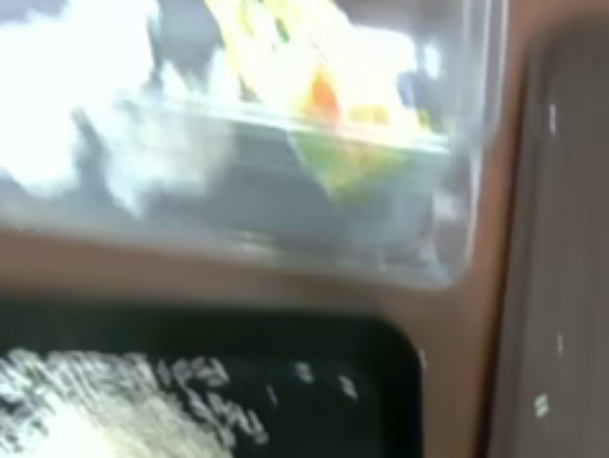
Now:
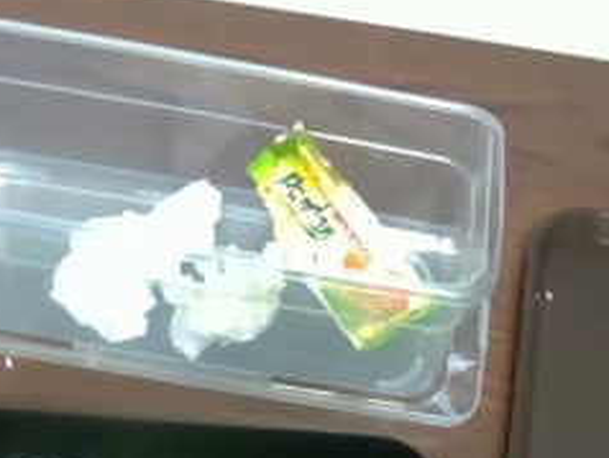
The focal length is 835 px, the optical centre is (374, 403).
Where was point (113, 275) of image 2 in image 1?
[31, 112]
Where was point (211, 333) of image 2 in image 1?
[158, 188]
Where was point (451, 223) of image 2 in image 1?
[439, 28]
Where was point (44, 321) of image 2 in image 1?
out of view
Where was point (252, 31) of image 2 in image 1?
out of view
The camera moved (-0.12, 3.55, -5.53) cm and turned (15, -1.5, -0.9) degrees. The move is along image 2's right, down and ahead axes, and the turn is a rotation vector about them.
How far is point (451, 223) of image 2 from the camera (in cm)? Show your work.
Match in image 1: (439, 28)
Lens distortion: small
Without the rotation = (439, 28) rotated by (-15, 1.5, 0.9) degrees = (459, 269)
Shift in y = 269 − 223 = 46 px
Pixels from centre = 269 − 403 = -134 px
Depth = (focal length × move down − pixels from centre × move ahead) ÷ shift = (835 × 3.55 − (-134) × (-5.53)) ÷ 46 = (2964.25 − 741.02) ÷ 46 = 2223.23 ÷ 46 = 48.3 cm
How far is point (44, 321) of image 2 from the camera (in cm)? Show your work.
Match in image 1: out of view, so can't triangulate
Estimated depth ≈ 42.6 cm
